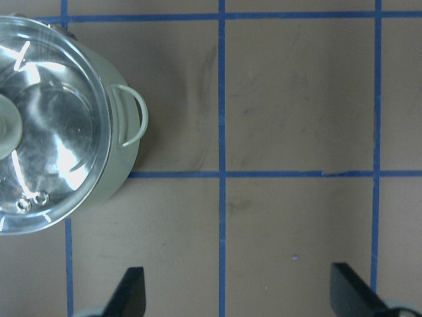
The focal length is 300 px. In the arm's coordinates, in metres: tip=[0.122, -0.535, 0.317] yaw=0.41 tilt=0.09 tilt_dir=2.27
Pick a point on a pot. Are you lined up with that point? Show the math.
Pot: pixel (122, 168)
Spot straight below the gripper: (226, 195)
Error right in the picture ≈ -0.135 m
Error up in the picture ≈ 0.047 m
Picture right, in the arm's axes = (cos(yaw), sin(yaw)) = (cos(0.41), sin(0.41)) = (0.917, 0.399)
Picture up, in the arm's axes = (-sin(yaw), cos(yaw)) = (-0.399, 0.917)
Move = error right × picture right + error up × picture up = -0.135 × (0.917, 0.399) + 0.047 × (-0.399, 0.917) = (-0.143, -0.011) m
Target = tip + move = (0.122, -0.535) + (-0.143, -0.011) = (-0.021, -0.546) m
Distance to move = √((-0.143)² + (-0.011)²) = 0.143 m
Lined up (within 0.02 m)? 0.143 ≥ 0.02, so no
